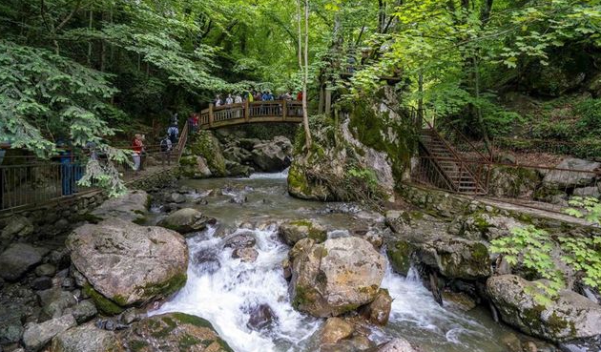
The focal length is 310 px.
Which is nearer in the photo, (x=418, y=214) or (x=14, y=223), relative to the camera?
(x=14, y=223)

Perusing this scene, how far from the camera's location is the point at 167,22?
318 inches

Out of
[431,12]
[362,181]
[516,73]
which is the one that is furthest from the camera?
[516,73]

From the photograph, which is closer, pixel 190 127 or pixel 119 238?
pixel 119 238

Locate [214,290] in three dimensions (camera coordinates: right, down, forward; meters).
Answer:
(-1.97, 2.61, 7.07)

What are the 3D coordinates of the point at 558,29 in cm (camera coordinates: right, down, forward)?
(475, -270, 570)

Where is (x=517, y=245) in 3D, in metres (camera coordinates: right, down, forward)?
(3.44, 1.10, 4.92)

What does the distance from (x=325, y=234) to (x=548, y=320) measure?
498cm

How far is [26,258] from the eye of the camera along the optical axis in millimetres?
6266

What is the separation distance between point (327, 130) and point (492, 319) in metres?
8.82

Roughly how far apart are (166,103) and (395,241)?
16.9 metres

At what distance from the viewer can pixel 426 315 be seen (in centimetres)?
676

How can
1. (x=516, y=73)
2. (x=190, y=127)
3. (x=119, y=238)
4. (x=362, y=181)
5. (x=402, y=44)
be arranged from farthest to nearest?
(x=190, y=127)
(x=516, y=73)
(x=362, y=181)
(x=402, y=44)
(x=119, y=238)

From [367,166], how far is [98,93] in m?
9.37

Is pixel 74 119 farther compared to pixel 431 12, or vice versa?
pixel 431 12

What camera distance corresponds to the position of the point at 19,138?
14.5 ft

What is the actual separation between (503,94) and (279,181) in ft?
39.5

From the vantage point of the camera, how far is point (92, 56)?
14.9 meters

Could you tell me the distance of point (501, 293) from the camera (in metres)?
6.41

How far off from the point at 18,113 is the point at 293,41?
57.2ft

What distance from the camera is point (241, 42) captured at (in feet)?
76.9

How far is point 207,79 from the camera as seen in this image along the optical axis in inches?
340

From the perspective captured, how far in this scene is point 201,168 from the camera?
16607 millimetres
